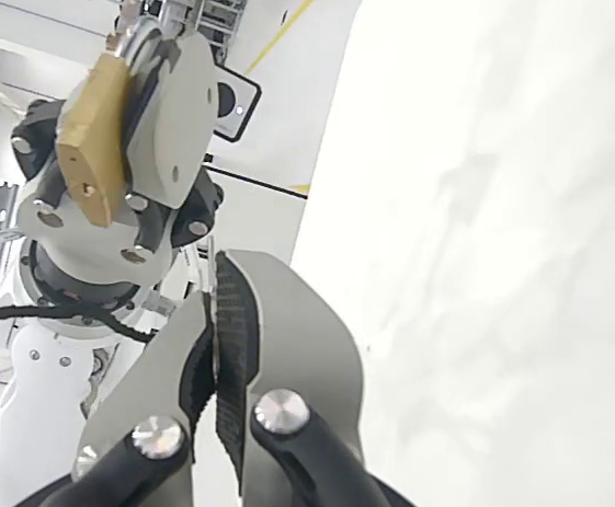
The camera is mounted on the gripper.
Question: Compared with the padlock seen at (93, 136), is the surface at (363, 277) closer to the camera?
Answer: Nope.

